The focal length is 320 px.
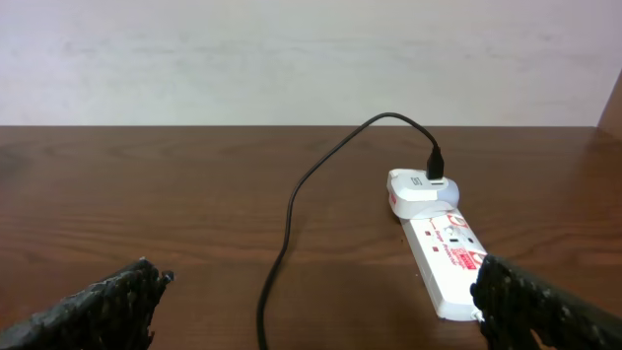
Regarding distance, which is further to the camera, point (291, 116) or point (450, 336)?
point (291, 116)

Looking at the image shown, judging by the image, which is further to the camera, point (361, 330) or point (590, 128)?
point (590, 128)

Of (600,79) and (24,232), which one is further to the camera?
(600,79)

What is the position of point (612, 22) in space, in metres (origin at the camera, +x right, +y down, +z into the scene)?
(0.497, -0.252, 0.525)

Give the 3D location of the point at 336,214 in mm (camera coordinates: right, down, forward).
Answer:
(31, 48, 389)

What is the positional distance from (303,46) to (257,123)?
0.169 m

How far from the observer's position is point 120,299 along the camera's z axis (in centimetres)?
7.4

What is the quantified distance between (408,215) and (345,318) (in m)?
0.132

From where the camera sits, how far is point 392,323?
0.266 meters

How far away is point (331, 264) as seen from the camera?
0.322m

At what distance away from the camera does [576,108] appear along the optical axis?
604mm

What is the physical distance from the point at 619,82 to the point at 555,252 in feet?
1.487

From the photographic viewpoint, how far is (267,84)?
1.916ft

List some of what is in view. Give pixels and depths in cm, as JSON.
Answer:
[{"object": "white adapter", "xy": [416, 189], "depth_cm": 33.9}, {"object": "pale wall", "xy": [292, 56], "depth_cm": 55.9}]

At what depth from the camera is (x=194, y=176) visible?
18.40 inches

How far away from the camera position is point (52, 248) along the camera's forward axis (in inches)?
13.58

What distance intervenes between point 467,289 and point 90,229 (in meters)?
0.406

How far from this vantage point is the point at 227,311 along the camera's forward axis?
27.8 centimetres
